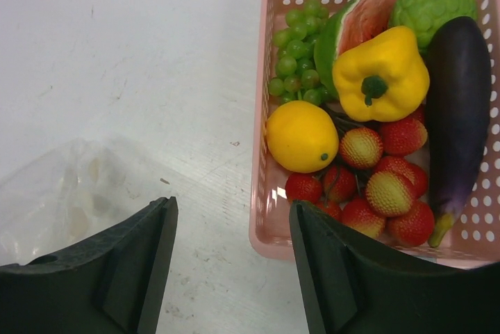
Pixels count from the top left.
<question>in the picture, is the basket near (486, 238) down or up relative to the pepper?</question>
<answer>down</answer>
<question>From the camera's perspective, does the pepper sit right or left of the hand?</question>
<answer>right</answer>
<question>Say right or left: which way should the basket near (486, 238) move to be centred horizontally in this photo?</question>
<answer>left</answer>
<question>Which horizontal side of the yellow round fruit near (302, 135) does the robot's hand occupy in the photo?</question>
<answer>left</answer>
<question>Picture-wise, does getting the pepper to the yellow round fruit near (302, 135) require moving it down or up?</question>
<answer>down</answer>
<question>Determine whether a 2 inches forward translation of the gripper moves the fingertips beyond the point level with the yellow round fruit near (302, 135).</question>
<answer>no</answer>
